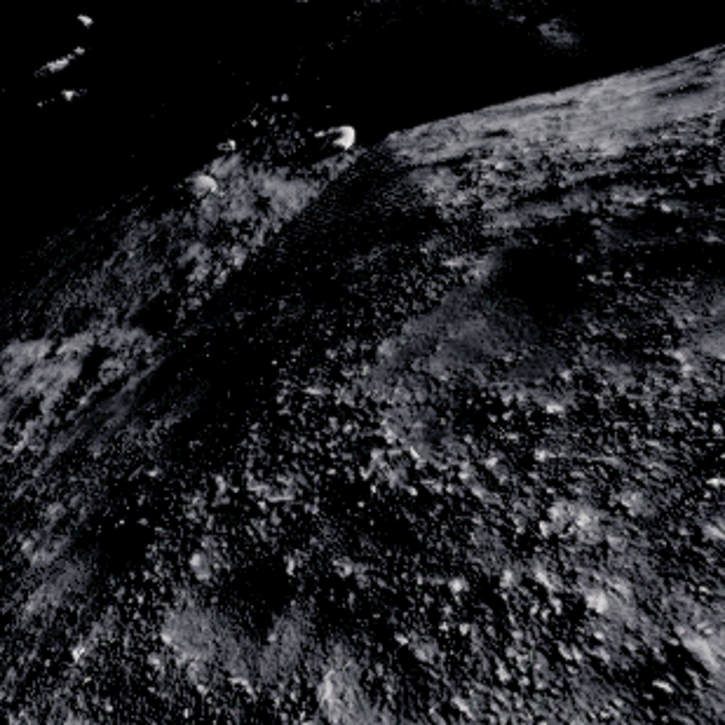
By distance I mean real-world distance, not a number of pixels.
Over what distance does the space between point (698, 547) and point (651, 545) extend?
151 mm

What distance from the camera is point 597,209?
5501 mm

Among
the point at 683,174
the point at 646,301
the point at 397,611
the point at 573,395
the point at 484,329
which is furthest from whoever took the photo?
the point at 683,174

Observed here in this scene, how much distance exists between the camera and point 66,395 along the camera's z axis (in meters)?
8.62

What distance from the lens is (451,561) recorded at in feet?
10.0

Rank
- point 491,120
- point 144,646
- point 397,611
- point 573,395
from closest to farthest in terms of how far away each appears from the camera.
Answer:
point 397,611 → point 144,646 → point 573,395 → point 491,120

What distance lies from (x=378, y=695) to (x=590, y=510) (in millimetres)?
1089

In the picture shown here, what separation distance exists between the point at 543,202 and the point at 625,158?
77 cm

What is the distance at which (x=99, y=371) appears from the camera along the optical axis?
8.94m

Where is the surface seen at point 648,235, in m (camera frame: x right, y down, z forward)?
(1.73, -0.76, 4.82)

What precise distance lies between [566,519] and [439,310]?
2412 millimetres

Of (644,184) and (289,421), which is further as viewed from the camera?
(644,184)

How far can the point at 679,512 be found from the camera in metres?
2.80

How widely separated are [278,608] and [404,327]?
246cm

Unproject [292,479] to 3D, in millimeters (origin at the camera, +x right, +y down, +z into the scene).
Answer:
(-400, 657, 4112)

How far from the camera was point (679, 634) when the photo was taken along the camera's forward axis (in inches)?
93.5

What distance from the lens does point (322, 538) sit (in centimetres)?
354

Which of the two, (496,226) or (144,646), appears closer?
(144,646)

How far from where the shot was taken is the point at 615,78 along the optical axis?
422 inches

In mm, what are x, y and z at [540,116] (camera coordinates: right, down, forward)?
(2211, -3086, 9938)

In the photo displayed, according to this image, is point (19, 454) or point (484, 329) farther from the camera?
point (19, 454)

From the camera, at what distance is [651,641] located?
2.39 meters

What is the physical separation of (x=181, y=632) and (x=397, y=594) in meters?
1.09
